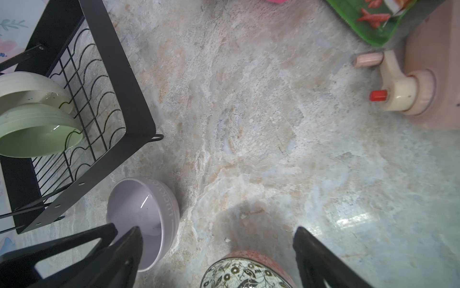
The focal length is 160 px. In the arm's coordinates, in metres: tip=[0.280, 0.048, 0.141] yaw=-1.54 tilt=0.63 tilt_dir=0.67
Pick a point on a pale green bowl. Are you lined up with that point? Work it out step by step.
Pale green bowl: at (37, 134)
Spot straight below the gripper: (260, 187)
Error right in the picture: about -0.420 m
Error up in the picture: about 0.071 m
Picture right, in the arm's axes = (cos(yaw), sin(yaw)) = (cos(-1.54), sin(-1.54)) = (0.031, -1.000)
Picture up, in the arm's axes = (-sin(yaw), cos(yaw)) = (1.000, 0.031)
Move = error right * picture right + error up * picture up = -0.420 * (0.031, -1.000) + 0.071 * (1.000, 0.031) = (0.058, 0.422) m
Target = tip + move = (0.280, 0.048) + (0.058, 0.422) = (0.338, 0.470) m
Distance to move = sqrt(0.058^2 + 0.422^2) = 0.426 m
Lined up (within 0.02 m)? 0.426 >= 0.02, so no
